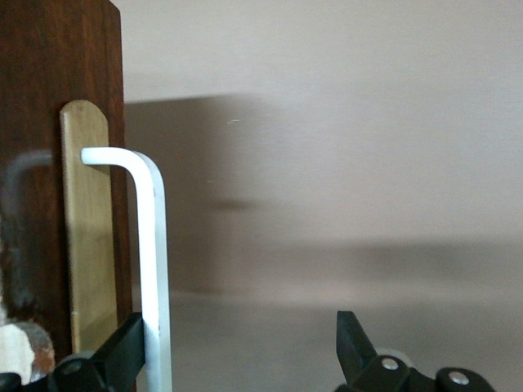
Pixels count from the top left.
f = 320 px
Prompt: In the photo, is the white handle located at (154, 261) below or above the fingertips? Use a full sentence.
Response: The white handle located at (154, 261) appears above the fingertips in the photo.

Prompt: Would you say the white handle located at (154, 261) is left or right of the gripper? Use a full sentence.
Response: Relative to the end effector, the white handle located at (154, 261) falls on the left.

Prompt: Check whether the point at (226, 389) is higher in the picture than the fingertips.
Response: No.

